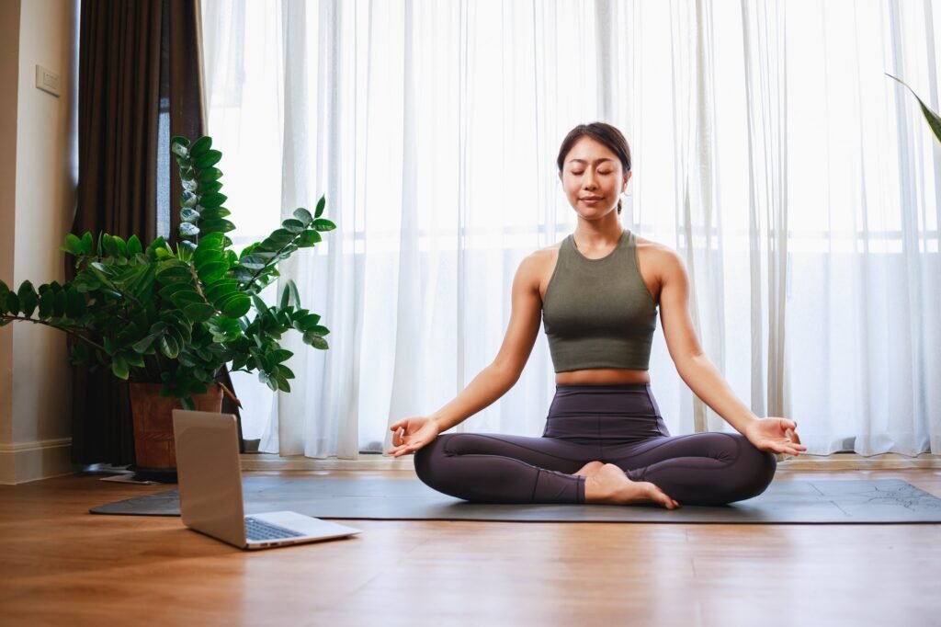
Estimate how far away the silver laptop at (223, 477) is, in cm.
167.8
